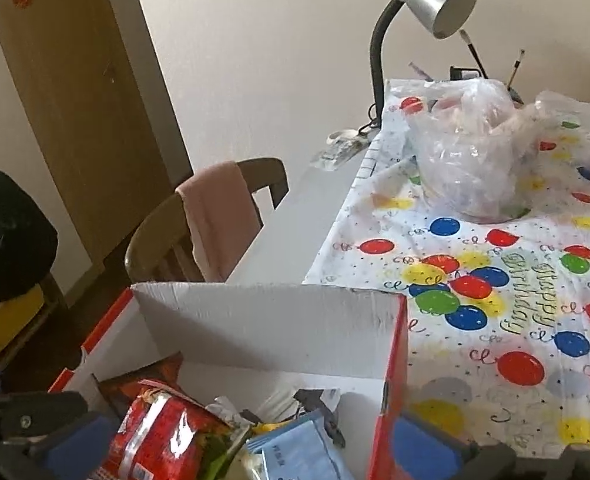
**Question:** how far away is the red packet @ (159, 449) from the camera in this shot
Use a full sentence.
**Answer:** Measured from the camera, the red packet @ (159, 449) is 280 millimeters away.

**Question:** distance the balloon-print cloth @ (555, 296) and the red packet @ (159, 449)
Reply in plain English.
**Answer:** Straight-line distance, the balloon-print cloth @ (555, 296) to the red packet @ (159, 449): 428 millimeters.

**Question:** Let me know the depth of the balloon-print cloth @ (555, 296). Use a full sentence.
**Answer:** The depth of the balloon-print cloth @ (555, 296) is 426 millimeters.

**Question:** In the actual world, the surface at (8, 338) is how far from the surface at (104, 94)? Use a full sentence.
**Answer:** The distance of the surface at (8, 338) from the surface at (104, 94) is about 1408 millimeters.

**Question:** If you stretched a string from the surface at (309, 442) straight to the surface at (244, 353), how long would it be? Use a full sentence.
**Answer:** The distance of the surface at (309, 442) from the surface at (244, 353) is about 156 millimeters.

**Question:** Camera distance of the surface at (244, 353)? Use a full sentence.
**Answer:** From the viewpoint of this photo, the surface at (244, 353) is 407 millimeters away.

